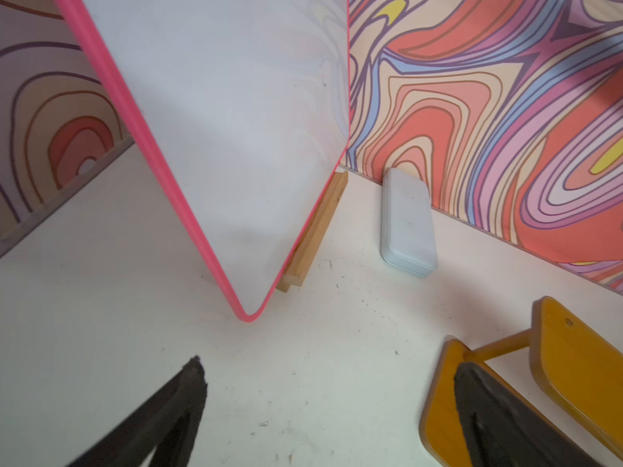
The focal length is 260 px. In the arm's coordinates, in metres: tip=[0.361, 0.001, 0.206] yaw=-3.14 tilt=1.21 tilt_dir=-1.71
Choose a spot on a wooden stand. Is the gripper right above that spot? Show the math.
Wooden stand: pixel (295, 273)
Where the gripper would land: (252, 432)
Gap right in the image: about 0.012 m
Gap up in the image: about 0.120 m
Image right, in the arm's axes = (cos(yaw), sin(yaw)) = (cos(-3.14), sin(-3.14)) = (-1.000, -0.002)
Image up, in the arm's axes = (-sin(yaw), cos(yaw)) = (0.002, -1.000)
Move = gap right * image right + gap up * image up = 0.012 * (-1.000, -0.002) + 0.120 * (0.002, -1.000) = (-0.012, -0.120) m
Target = tip + move = (0.361, 0.001) + (-0.012, -0.120) = (0.349, -0.119) m
Distance to move = sqrt((-0.012)^2 + (-0.120)^2) = 0.121 m
Lined up (within 0.02 m)? 0.121 >= 0.02, so no
